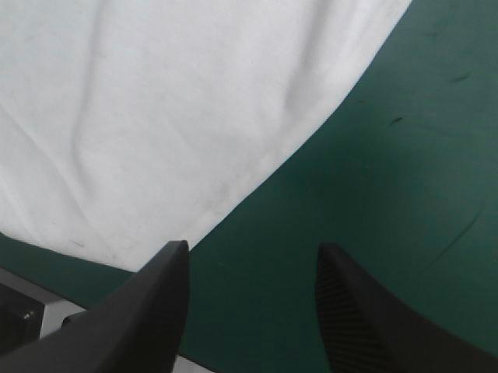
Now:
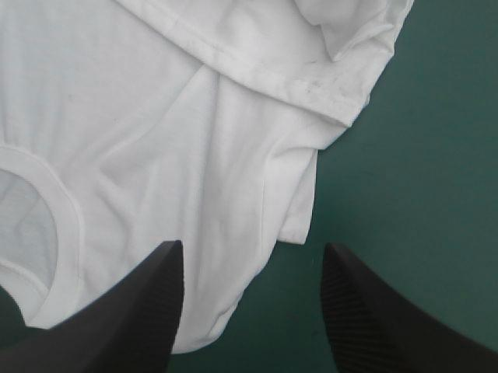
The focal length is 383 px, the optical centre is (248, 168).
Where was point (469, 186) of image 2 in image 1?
out of view
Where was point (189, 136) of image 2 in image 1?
out of view
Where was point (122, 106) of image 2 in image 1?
out of view
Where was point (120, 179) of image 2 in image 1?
out of view
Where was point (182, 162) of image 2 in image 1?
out of view
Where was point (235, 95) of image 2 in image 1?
out of view
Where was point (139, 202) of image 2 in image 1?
out of view
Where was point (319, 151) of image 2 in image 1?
out of view
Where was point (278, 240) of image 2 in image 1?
out of view
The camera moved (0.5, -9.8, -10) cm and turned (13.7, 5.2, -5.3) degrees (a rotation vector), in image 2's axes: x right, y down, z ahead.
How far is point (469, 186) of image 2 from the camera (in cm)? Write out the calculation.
Same point in image 1: out of view, so can't triangulate
Depth by eye ≈ 27.4 cm
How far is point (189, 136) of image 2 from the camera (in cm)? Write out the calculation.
Same point in image 1: out of view, so can't triangulate
Depth by eye ≈ 30.5 cm
